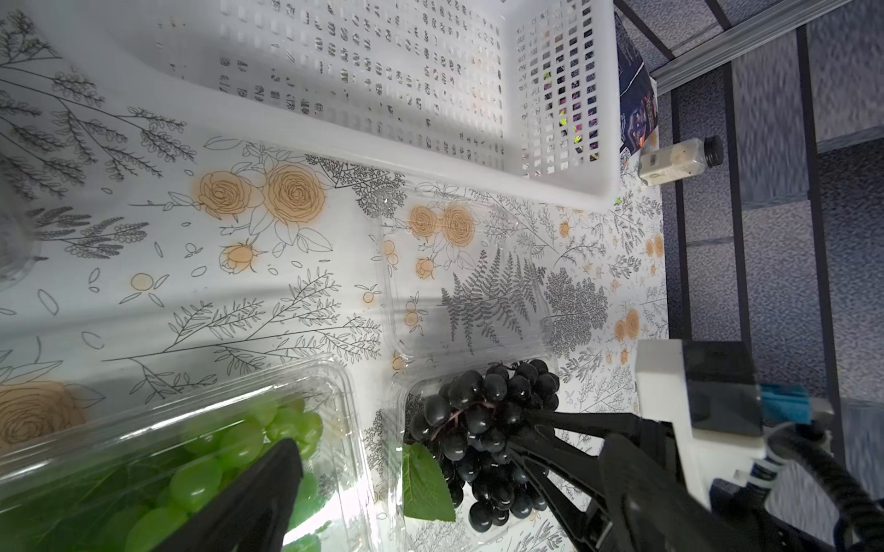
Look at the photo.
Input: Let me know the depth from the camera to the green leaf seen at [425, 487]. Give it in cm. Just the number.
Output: 19.8
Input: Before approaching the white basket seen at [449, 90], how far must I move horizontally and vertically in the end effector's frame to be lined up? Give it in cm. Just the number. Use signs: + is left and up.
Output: -0.3, 10.1
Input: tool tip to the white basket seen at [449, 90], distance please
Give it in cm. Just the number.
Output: 30.1
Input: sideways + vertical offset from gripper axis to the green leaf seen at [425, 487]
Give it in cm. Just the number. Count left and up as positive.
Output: 1.4, -11.5
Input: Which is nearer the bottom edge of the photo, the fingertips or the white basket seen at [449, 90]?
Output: the fingertips
